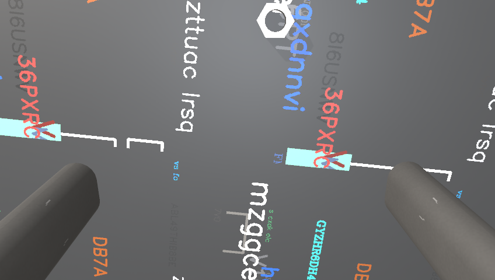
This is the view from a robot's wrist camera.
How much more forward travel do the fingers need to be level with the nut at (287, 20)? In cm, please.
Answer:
~10 centimeters
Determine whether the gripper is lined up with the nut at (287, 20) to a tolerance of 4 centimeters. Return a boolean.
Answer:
False
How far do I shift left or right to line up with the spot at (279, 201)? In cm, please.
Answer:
Right: 3 centimeters
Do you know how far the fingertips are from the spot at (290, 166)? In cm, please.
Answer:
~12 centimeters
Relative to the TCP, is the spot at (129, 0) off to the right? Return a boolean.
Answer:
False
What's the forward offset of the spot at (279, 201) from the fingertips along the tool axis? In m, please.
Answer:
~0.11 meters
